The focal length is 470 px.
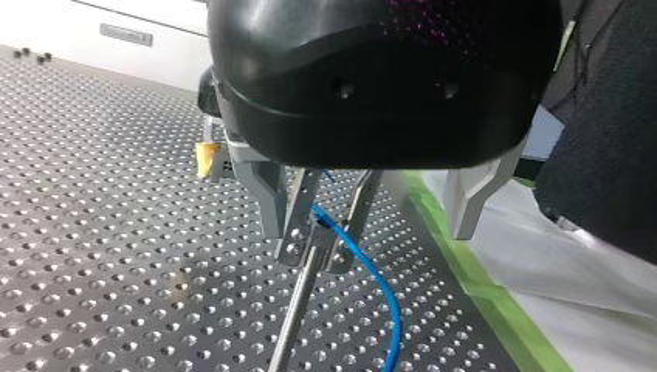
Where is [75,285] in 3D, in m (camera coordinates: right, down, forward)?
(-0.159, 0.052, 0.290)

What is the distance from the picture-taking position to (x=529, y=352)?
14.47 inches

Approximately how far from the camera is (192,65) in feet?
3.96

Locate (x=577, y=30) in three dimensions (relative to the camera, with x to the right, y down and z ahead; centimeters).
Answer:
(60.3, -42.3, 117.2)

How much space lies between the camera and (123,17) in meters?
1.14

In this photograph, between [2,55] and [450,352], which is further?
[2,55]

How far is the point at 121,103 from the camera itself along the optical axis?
61.8cm

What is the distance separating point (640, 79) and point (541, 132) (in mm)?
350

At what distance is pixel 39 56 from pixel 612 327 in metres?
0.81

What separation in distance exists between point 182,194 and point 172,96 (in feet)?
1.08

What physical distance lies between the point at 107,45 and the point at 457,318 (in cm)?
112.1

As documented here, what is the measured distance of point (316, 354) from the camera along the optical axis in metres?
0.30

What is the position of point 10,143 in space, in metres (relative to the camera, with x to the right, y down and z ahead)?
(-0.296, -0.052, 0.431)

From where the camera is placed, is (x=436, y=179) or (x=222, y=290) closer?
(x=222, y=290)

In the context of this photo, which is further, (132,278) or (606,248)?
(606,248)

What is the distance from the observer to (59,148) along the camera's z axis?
0.45 metres

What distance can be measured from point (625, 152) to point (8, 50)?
36.96 inches

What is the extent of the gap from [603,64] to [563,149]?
0.16m

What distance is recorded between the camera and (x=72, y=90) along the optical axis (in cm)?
60.8

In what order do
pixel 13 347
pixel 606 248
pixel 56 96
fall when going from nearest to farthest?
pixel 13 347 < pixel 56 96 < pixel 606 248

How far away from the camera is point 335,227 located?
183 millimetres

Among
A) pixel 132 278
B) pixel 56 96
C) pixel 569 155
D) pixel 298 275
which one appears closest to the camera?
pixel 132 278

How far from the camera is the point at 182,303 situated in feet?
1.00
